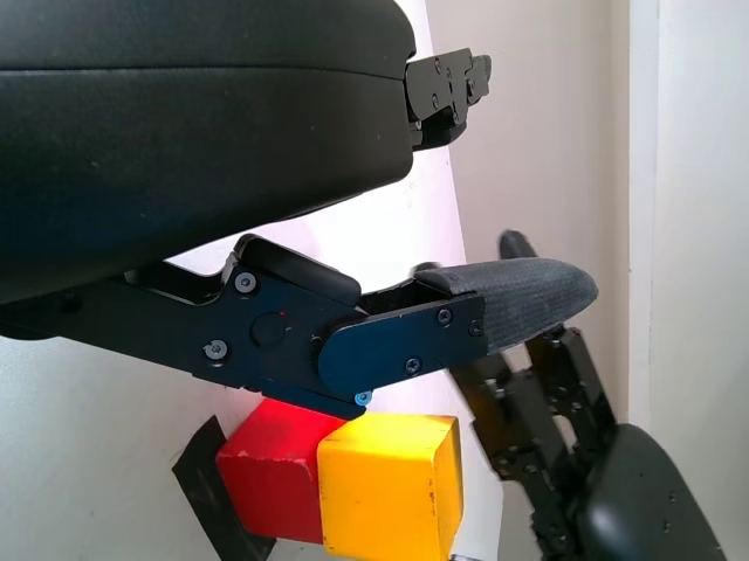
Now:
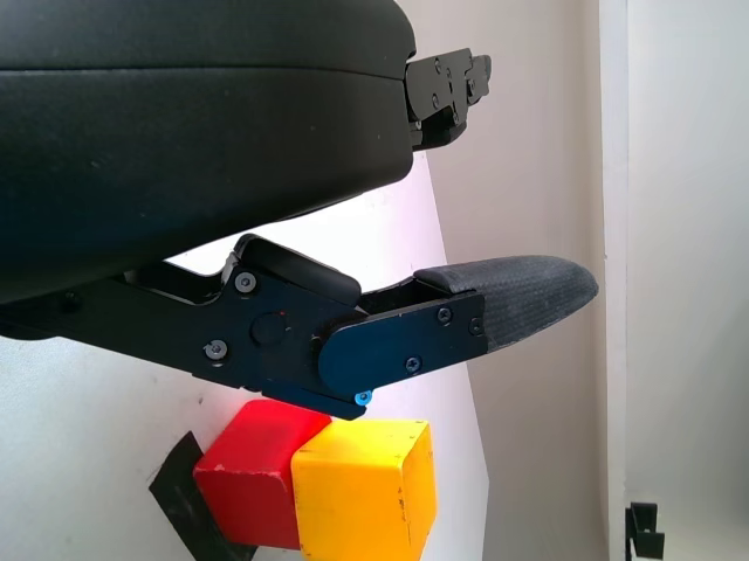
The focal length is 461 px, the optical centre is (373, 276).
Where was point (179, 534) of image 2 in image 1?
[200, 521]
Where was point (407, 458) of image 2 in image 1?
[439, 450]
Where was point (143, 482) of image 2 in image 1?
[167, 462]
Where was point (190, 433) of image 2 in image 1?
[214, 417]
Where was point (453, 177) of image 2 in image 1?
[477, 184]
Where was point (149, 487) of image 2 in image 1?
[172, 469]
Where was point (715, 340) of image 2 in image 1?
[744, 360]
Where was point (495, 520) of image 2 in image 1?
[508, 539]
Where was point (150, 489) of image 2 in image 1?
[173, 470]
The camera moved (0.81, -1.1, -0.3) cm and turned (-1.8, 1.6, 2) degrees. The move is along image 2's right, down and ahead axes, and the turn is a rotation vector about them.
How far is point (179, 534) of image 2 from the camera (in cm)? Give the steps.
Match in image 1: (200, 521)
Lens distortion: small
Corrected for the turn = (200, 521) rotated by (1.8, -1.6, -2) degrees = (197, 511)
Shift in y = 511 - 534 = -23 px
Pixels from centre = 511 - 276 = 235 px
Depth = (focal length * move down - pixels from centre * move ahead) / shift = (461 * (-1.1) - 235 * (-0.3)) / (-23) = (-507.1 - (-70.5)) / (-23) = -436.6 / (-23) = 19.0 cm
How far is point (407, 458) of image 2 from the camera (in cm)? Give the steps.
Match in image 1: (439, 450)
Lens distortion: small
Corrected for the turn = (439, 450) rotated by (1.8, -1.6, -2) degrees = (431, 431)
Shift in y = 431 - 458 = -27 px
Pixels from centre = 431 - 276 = 155 px
Depth = (focal length * move down - pixels from centre * move ahead) / shift = (461 * (-1.1) - 155 * (-0.3)) / (-27) = (-507.1 - (-46.5)) / (-27) = -460.6 / (-27) = 17.1 cm
